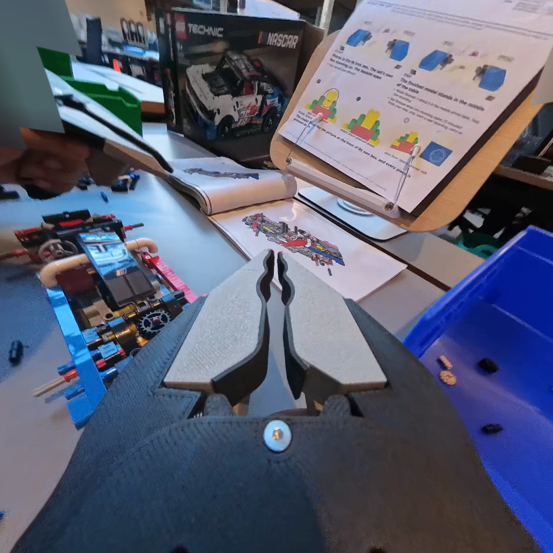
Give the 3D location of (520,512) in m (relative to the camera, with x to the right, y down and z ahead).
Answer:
(0.114, 0.111, 0.109)

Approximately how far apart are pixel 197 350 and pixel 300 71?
1.817 feet

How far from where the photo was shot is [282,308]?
0.814ft

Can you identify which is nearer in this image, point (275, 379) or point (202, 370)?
point (202, 370)

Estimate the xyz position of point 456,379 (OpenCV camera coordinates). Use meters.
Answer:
(0.166, 0.095, 0.214)

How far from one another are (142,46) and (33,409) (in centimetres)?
641.4

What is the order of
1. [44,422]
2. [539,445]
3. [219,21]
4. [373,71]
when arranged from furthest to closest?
[219,21]
[373,71]
[539,445]
[44,422]

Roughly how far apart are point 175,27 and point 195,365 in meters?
0.82

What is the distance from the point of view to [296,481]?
43mm

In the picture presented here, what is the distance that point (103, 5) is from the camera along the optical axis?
4.45m

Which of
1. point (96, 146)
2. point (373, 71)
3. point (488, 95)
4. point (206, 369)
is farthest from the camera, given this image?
point (373, 71)

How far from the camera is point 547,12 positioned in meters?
0.27

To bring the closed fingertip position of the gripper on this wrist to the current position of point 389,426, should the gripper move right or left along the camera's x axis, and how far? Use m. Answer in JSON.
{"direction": "right", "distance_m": 0.027}

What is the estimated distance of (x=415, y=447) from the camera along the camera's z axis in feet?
0.16

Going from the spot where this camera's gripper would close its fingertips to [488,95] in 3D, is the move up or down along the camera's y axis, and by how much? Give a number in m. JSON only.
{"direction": "up", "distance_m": 0.209}

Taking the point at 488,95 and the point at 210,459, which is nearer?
the point at 210,459

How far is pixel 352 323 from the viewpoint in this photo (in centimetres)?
8.4

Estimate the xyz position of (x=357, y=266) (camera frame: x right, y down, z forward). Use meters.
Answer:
(0.115, -0.014, 0.328)

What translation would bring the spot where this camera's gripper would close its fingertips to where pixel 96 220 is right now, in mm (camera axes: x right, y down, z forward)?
(-179, -42, 79)

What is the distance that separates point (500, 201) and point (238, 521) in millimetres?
1899

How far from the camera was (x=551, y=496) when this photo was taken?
15.8cm

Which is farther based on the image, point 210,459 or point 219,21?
point 219,21

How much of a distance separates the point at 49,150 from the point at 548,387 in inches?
21.20

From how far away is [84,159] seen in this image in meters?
0.26

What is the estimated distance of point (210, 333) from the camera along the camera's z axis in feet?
0.26

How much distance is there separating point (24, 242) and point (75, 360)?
0.17m

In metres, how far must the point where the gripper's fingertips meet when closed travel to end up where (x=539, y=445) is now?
0.26
